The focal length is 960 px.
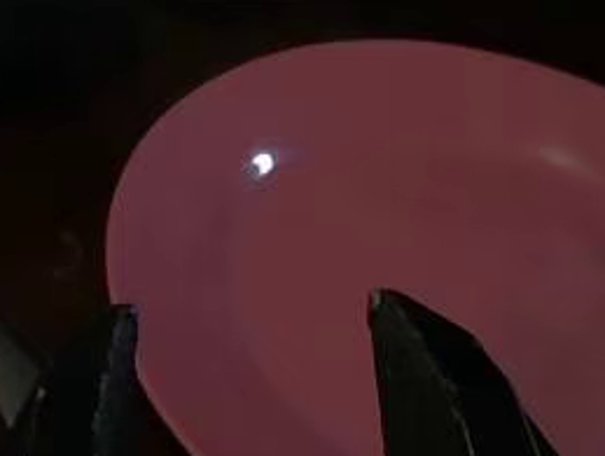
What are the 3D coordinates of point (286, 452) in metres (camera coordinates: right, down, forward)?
(-0.004, 0.056, 0.240)

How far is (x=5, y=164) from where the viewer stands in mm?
310

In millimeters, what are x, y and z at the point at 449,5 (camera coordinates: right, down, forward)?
(63, -96, 420)

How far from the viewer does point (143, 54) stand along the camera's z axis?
363 millimetres

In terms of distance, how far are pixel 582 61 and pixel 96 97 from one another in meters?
0.199

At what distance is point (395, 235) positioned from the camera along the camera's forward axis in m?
0.308

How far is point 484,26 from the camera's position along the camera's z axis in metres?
0.412

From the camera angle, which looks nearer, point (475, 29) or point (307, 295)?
point (307, 295)

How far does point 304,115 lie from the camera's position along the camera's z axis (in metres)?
0.324

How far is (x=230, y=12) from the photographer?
39.2 cm

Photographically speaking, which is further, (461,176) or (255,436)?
(461,176)

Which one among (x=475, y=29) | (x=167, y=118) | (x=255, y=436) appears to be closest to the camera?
(x=255, y=436)

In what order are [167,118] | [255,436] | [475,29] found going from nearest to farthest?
1. [255,436]
2. [167,118]
3. [475,29]

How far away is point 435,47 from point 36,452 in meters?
0.295

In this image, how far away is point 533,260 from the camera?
311 mm

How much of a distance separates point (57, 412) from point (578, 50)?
1.198 feet

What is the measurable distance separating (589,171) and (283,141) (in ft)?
0.341

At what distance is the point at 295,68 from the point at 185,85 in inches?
1.88

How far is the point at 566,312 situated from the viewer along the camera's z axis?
0.988 feet

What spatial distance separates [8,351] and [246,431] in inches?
2.86

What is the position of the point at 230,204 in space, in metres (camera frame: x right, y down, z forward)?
(-0.023, -0.007, 0.296)

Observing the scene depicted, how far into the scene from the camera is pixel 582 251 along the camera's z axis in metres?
0.315
